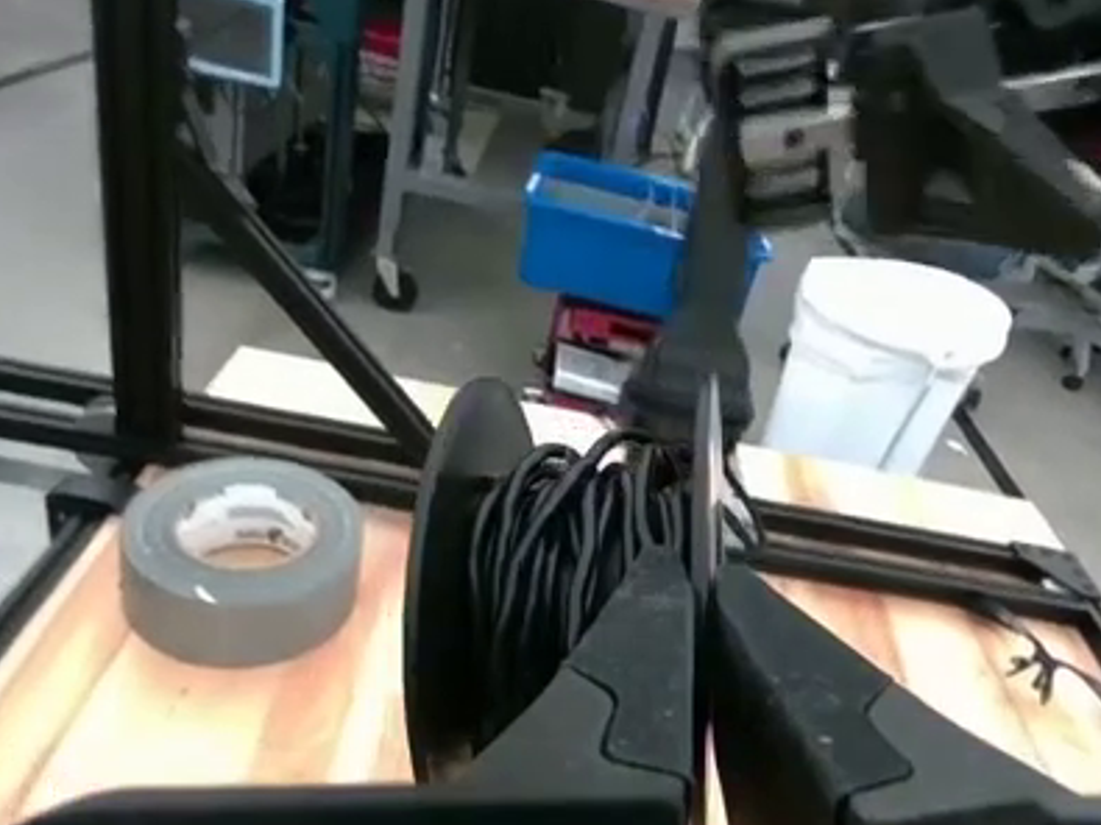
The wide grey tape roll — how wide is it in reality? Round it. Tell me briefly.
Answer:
I'd put it at 12 cm.
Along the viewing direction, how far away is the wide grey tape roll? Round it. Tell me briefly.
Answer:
Looks like 56 cm.
